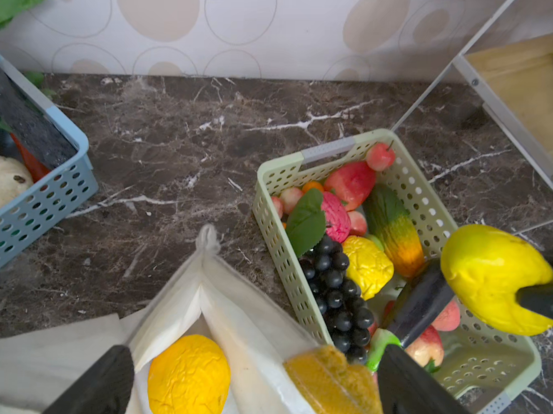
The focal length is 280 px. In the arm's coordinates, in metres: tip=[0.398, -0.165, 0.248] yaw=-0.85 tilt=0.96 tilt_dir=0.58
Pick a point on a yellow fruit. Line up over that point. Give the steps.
Yellow fruit: pixel (189, 371)
Where the gripper would land: (213, 362)
Offset right in the picture ~ -0.019 m
Offset up in the picture ~ -0.007 m
Picture right, in the arm's axes = (cos(yaw), sin(yaw)) = (cos(-0.85), sin(-0.85)) = (0.660, -0.751)
Picture up, in the arm's axes = (-sin(yaw), cos(yaw)) = (0.751, 0.660)
Move = offset right * picture right + offset up * picture up = -0.019 * (0.660, -0.751) + (-0.007) * (0.751, 0.660) = (-0.018, 0.010) m
New position = tip + move = (0.398, -0.165) + (-0.018, 0.010) = (0.380, -0.155) m
Length of the move = sqrt((-0.018)**2 + 0.010**2) = 0.021 m
Lined up already (within 0.02 m)? 0.021 >= 0.02, so no
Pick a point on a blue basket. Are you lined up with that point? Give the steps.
Blue basket: pixel (17, 227)
Where the gripper would land: (213, 362)
Offset right in the picture ~ -0.196 m
Offset up in the picture ~ 0.110 m
Picture right, in the arm's axes = (cos(yaw), sin(yaw)) = (cos(-0.85), sin(-0.85)) = (0.660, -0.751)
Picture up, in the arm's axes = (-sin(yaw), cos(yaw)) = (0.751, 0.660)
Move = offset right * picture right + offset up * picture up = -0.196 * (0.660, -0.751) + 0.110 * (0.751, 0.660) = (-0.047, 0.220) m
New position = tip + move = (0.398, -0.165) + (-0.047, 0.220) = (0.351, 0.055) m
Length of the move = sqrt((-0.047)**2 + 0.220**2) = 0.225 m
Lined up (within 0.02 m)? 0.225 >= 0.02, so no
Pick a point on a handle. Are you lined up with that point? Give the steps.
Handle: pixel (325, 151)
Where the gripper would land: (213, 362)
Offset right in the picture ~ 0.120 m
Offset up in the picture ~ 0.210 m
Picture right, in the arm's axes = (cos(yaw), sin(yaw)) = (cos(-0.85), sin(-0.85)) = (0.660, -0.751)
Picture up, in the arm's axes = (-sin(yaw), cos(yaw)) = (0.751, 0.660)
Move = offset right * picture right + offset up * picture up = 0.120 * (0.660, -0.751) + 0.210 * (0.751, 0.660) = (0.237, 0.048) m
New position = tip + move = (0.398, -0.165) + (0.237, 0.048) = (0.635, -0.117) m
Length of the move = sqrt(0.237**2 + 0.048**2) = 0.242 m
Lined up (within 0.02 m)? 0.242 >= 0.02, so no
